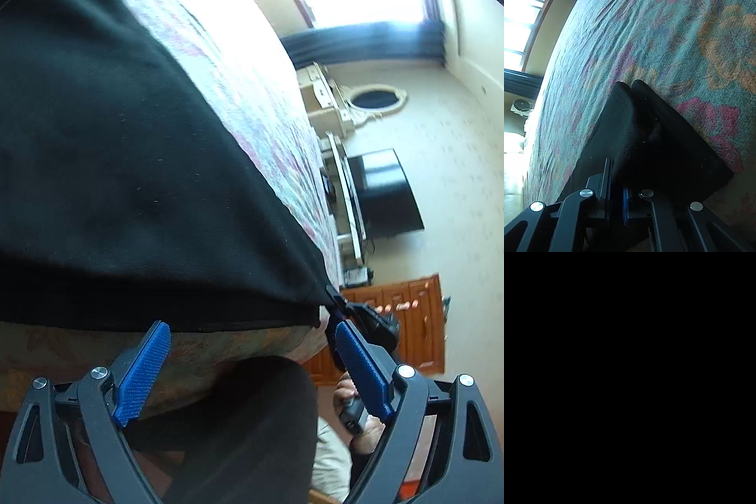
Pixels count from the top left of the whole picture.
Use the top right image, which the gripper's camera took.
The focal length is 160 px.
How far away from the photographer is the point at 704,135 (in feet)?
0.445

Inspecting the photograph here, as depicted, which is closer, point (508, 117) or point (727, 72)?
point (727, 72)

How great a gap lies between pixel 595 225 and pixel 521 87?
3369 millimetres

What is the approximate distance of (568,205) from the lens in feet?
0.222

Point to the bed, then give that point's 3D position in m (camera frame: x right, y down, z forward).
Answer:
(694, 32), at (0.078, -0.107, 0.151)

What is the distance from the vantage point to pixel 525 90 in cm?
261.6

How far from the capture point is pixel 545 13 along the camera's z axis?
214.0 centimetres

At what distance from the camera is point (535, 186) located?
66.0 cm

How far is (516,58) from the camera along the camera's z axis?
2.411 metres

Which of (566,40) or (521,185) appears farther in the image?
(521,185)

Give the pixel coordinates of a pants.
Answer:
(643, 141)

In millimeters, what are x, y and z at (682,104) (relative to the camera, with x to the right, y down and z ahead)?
(54, -21, 159)

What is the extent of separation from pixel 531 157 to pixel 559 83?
2.327ft

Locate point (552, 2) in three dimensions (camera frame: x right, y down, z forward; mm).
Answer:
(-1415, -2370, 2059)

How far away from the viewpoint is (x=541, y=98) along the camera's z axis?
0.960 metres

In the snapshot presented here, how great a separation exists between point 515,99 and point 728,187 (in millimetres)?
3583

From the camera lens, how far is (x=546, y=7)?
6.783 feet

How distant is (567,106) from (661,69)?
28.5 cm

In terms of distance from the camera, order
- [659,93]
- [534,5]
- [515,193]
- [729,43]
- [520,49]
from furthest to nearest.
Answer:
[520,49]
[534,5]
[515,193]
[659,93]
[729,43]
